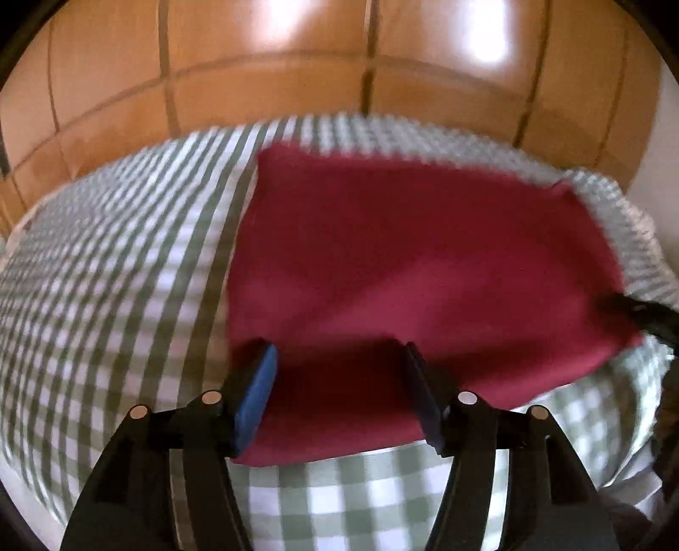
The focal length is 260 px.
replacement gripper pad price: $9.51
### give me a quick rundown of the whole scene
A dark red cloth is laid out on a green and white checkered covering. Shiny orange-brown panels or tiles run along the top, and black gripper fingers reach in from the bottom. Part of another dark device shows at the right edge.

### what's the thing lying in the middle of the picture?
A piece of dark red cloth

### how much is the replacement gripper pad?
$9.51

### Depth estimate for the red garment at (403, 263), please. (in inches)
around 5.1 inches

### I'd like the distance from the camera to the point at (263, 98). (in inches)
around 13.2 inches

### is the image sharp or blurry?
It's fairly blurry, with soft detail on the cloth and the checkered covering.

